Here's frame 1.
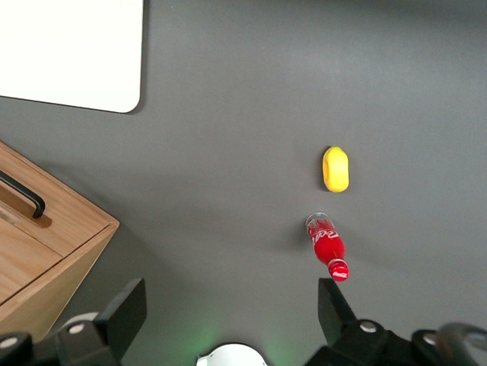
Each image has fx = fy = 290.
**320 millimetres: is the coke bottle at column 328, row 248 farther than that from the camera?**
Yes.

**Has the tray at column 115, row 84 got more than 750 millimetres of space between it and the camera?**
No.

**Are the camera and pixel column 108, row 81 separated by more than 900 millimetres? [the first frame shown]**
No.

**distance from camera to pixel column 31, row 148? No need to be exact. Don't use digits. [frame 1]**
Five hundred eighty-one millimetres.

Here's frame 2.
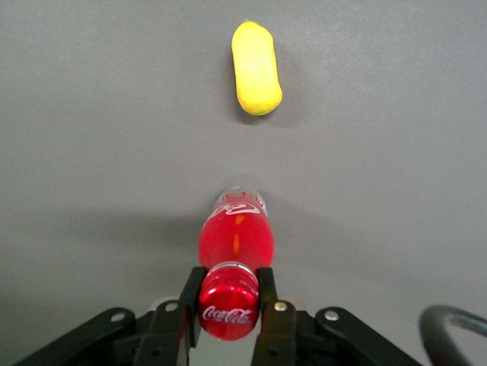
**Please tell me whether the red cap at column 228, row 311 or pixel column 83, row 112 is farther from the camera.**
Pixel column 83, row 112.

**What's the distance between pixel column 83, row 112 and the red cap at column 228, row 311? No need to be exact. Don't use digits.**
Two hundred eighty-five millimetres.

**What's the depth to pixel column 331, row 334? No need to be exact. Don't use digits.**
Ninety-five millimetres.

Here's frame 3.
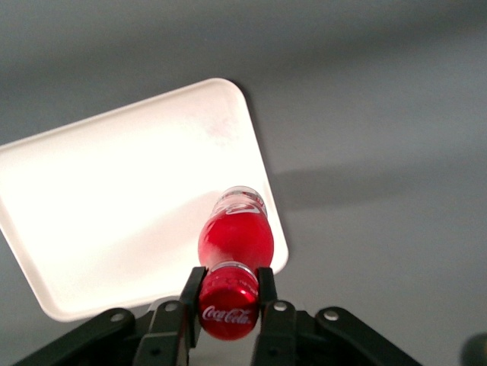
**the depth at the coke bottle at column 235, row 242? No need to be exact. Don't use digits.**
One hundred sixty-eight millimetres.

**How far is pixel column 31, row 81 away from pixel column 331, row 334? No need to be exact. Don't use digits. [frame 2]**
Three hundred sixty-six millimetres.

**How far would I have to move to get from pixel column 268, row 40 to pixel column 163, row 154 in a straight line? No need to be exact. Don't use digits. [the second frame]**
One hundred fifty-seven millimetres.

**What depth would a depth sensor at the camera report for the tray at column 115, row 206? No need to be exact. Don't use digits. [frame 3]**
Three hundred ninety-five millimetres.

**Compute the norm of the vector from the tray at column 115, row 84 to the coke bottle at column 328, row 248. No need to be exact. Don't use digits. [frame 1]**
Four hundred eighty-one millimetres.

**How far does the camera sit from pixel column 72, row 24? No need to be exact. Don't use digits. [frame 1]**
Five hundred twenty millimetres.

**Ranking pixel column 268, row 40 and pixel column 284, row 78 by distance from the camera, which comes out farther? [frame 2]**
Pixel column 284, row 78.

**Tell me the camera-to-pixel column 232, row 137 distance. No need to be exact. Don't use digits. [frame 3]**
Three hundred sixty-eight millimetres.

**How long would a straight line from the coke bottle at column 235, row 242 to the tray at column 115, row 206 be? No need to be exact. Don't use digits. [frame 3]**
Two hundred eighty-five millimetres.

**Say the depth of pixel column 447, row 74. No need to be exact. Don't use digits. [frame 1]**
Five hundred twenty-six millimetres.

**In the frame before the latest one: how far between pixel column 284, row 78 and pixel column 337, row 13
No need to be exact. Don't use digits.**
Eighty-one millimetres.

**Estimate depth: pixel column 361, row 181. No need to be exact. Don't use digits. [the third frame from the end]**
Five hundred eighty-one millimetres.

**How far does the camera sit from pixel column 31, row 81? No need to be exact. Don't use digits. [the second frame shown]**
Three hundred six millimetres.

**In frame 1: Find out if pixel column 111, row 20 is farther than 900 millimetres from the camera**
No.

